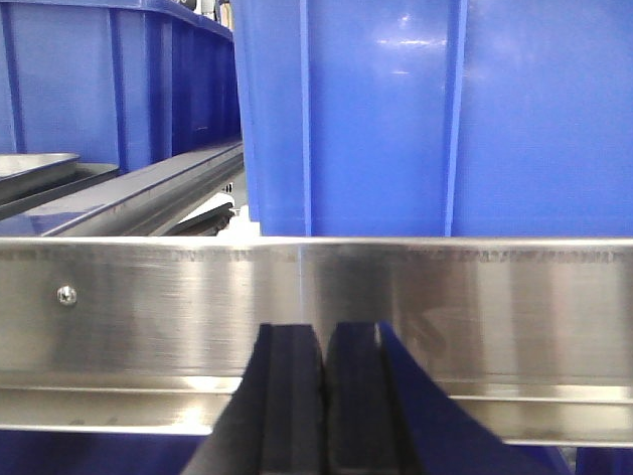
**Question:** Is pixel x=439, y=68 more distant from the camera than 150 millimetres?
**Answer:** Yep.

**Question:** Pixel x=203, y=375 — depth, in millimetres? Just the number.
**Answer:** 235

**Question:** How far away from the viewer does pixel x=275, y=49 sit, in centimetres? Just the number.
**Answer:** 21.7

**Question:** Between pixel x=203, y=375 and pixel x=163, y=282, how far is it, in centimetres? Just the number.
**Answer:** 4.9

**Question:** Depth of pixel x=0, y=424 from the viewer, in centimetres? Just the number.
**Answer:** 24.0

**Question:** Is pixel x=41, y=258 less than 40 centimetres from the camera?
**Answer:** Yep.

